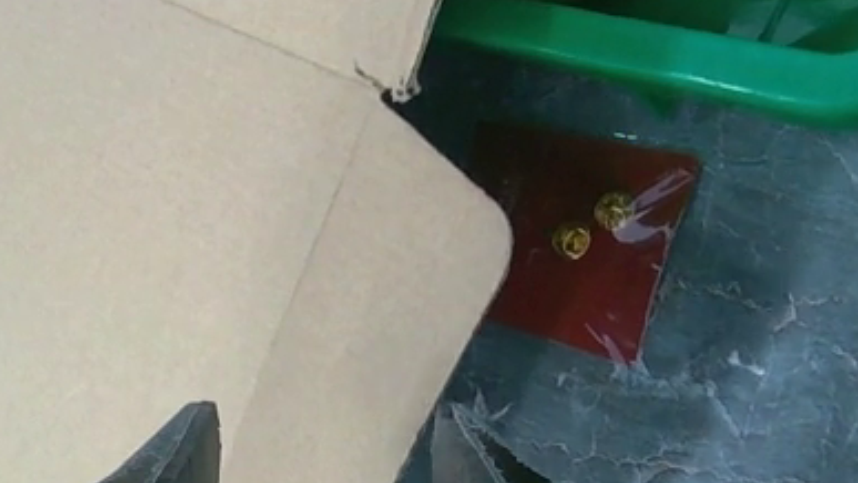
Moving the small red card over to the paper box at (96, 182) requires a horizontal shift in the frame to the left.
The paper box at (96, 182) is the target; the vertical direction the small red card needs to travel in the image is up.
